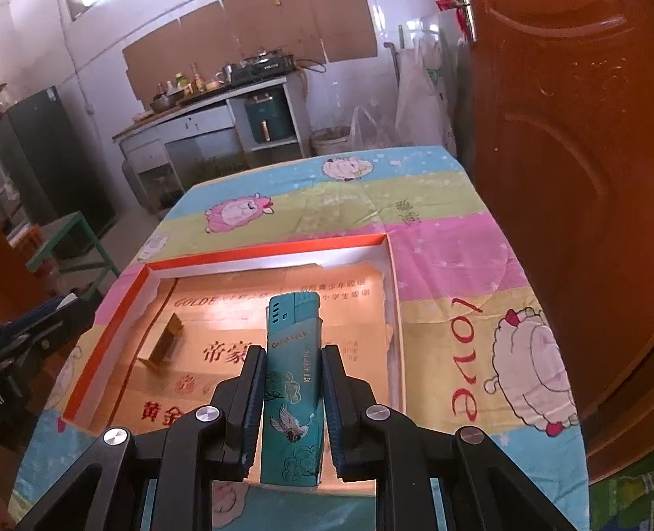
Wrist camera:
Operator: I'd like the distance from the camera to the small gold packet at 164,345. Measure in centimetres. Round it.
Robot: The depth is 27 centimetres.
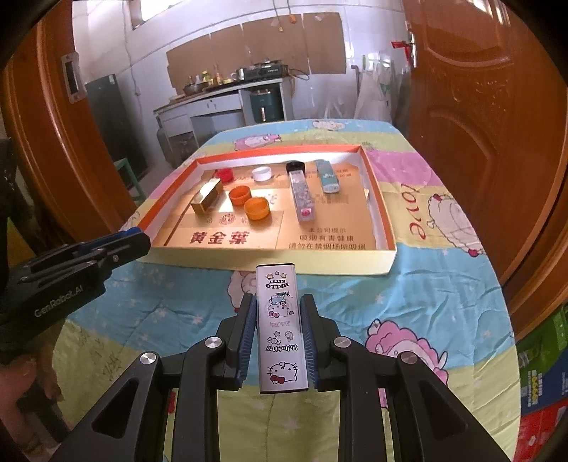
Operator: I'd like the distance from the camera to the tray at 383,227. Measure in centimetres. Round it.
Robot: The depth is 20 centimetres.
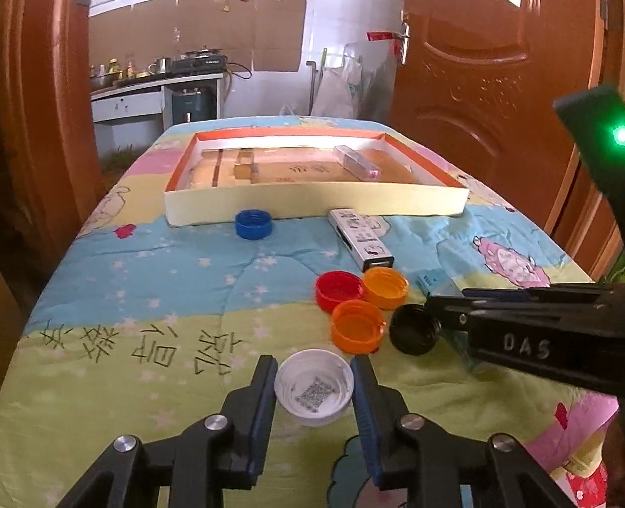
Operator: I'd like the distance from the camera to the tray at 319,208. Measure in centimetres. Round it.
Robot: The depth is 27 centimetres.
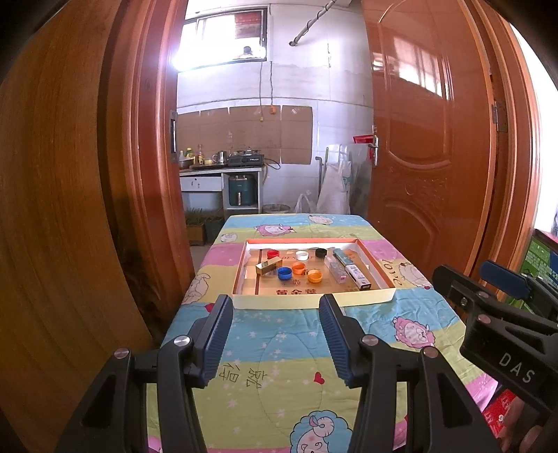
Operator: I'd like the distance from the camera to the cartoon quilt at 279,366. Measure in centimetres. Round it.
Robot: The depth is 26 centimetres.
